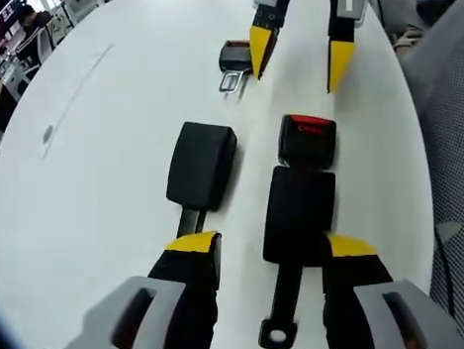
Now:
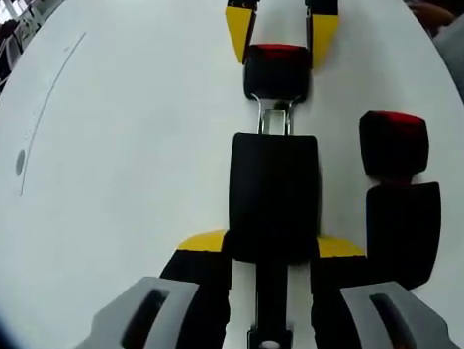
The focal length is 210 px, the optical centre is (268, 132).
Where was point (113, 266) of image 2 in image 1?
[101, 204]
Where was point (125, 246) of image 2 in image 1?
[113, 189]
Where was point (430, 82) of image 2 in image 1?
[386, 93]
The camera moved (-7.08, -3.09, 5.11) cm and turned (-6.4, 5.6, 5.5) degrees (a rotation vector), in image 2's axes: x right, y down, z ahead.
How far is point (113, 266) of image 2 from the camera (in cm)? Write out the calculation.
Match in image 1: (101, 204)
Lens distortion: too large to triangulate
Estimated depth ≈ 11.5 cm
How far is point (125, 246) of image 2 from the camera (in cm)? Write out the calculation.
Match in image 1: (113, 189)
Lens distortion: too large to triangulate
Estimated depth ≈ 12.4 cm
